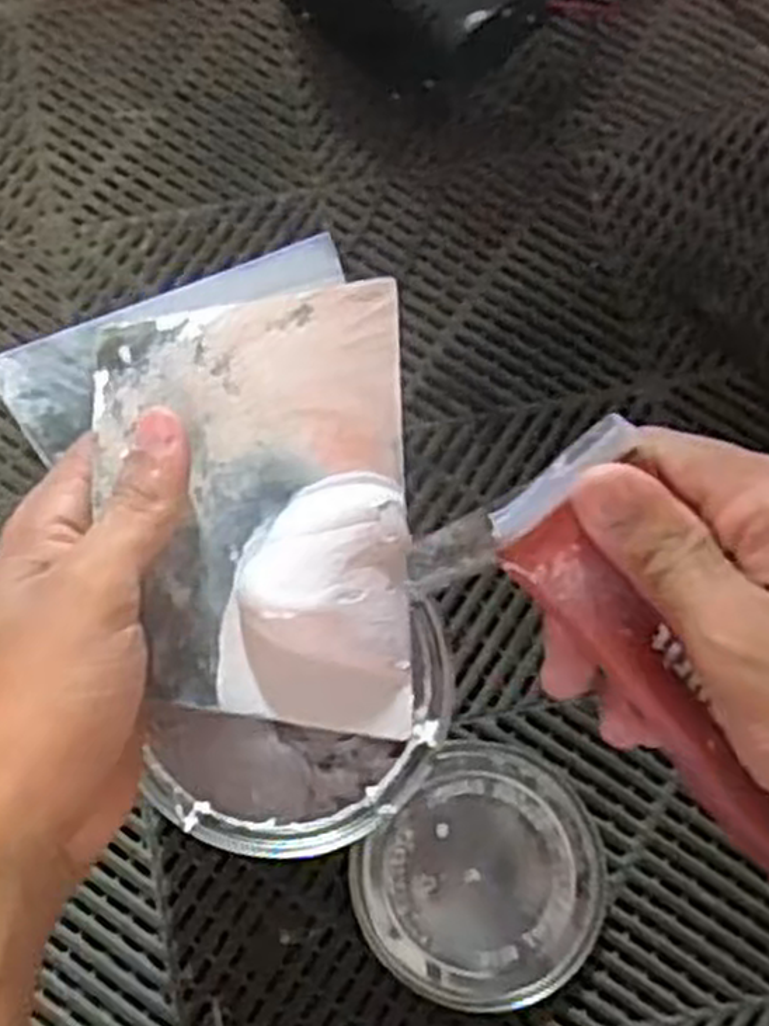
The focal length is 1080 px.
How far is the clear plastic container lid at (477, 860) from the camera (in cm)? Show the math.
Endpoints: (477, 740), (477, 1014)
Real size ~ 17.2 cm
Apparent size = 1014 - 740 = 274 px
Depth = focal length * real size / apparent size = 1080 * 17.2 / 274 = 67.8 cm
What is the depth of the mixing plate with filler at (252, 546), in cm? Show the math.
Endpoints: (309, 288), (309, 729)
Real size ~ 13.8 cm
Apparent size = 729 - 288 = 441 px
Depth = focal length * real size / apparent size = 1080 * 13.8 / 441 = 33.8 cm
